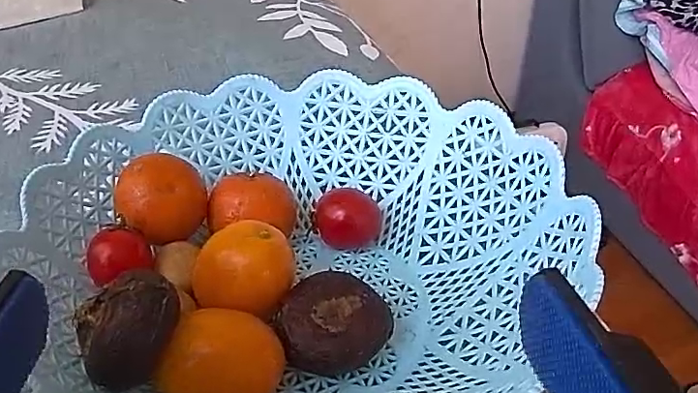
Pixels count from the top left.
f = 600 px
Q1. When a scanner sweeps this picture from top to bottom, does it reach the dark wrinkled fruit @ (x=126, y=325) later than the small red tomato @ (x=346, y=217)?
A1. yes

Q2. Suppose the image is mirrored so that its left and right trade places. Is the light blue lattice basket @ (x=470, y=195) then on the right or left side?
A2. left

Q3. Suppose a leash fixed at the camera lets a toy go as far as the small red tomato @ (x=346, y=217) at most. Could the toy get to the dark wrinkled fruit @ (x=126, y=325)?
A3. yes

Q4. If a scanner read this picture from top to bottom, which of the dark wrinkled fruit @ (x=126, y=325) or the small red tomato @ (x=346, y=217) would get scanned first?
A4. the small red tomato

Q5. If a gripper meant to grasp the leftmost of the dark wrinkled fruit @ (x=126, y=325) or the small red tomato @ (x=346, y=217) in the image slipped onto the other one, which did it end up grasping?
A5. the small red tomato

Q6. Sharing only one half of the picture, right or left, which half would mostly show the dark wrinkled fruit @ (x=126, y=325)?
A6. left

